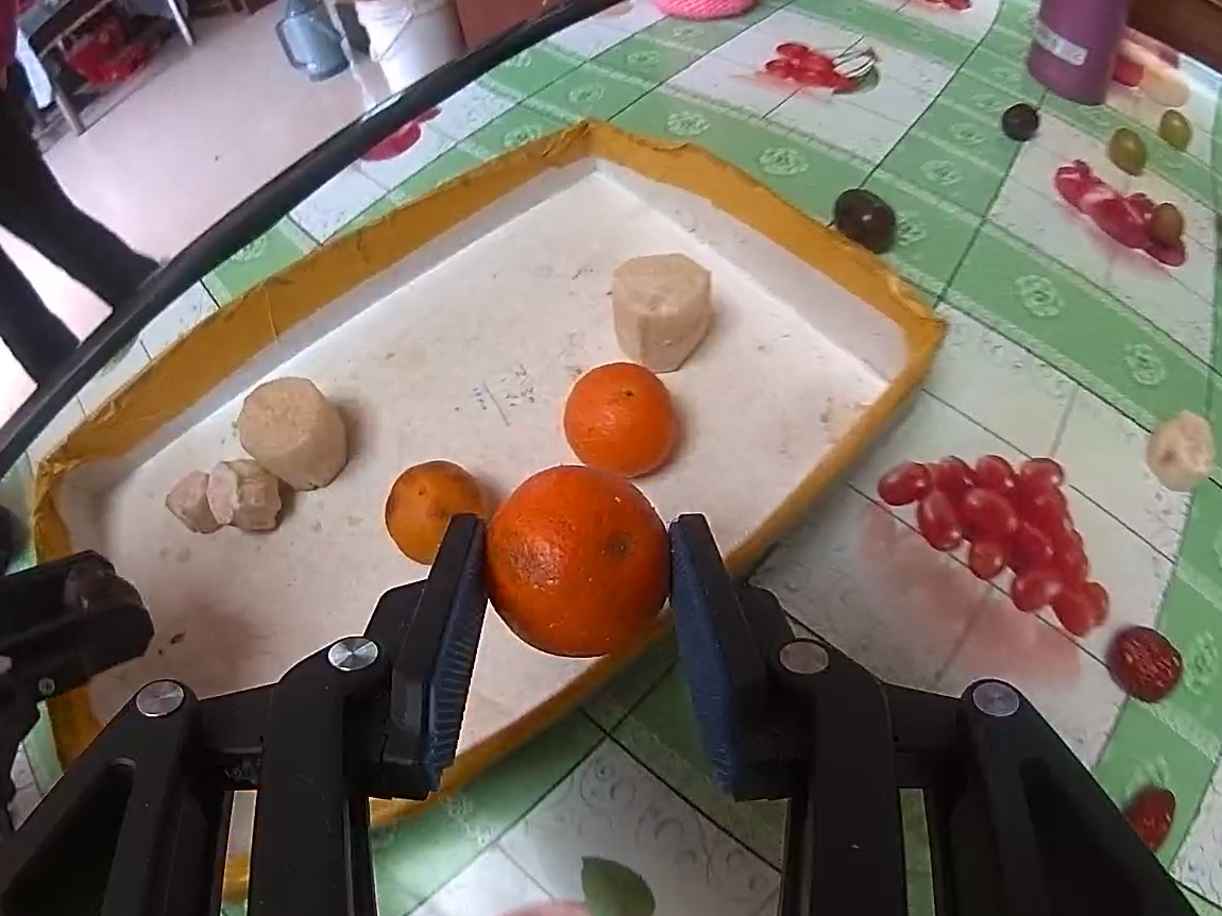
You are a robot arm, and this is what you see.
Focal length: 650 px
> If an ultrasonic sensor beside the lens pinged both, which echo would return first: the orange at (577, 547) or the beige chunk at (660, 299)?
The orange
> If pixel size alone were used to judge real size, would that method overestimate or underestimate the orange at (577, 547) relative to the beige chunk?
Overestimate
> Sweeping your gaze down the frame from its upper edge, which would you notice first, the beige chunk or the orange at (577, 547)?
The beige chunk
